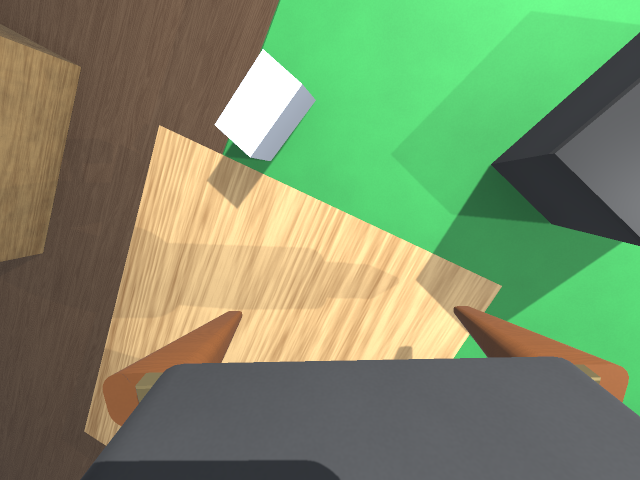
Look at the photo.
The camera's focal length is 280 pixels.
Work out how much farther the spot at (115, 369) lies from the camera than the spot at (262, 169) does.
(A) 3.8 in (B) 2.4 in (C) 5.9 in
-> (B) 2.4 in
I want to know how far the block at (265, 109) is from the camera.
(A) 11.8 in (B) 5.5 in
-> (B) 5.5 in
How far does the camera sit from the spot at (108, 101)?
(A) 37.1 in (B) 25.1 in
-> (A) 37.1 in
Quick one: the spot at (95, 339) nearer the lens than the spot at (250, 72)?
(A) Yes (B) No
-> (B) No
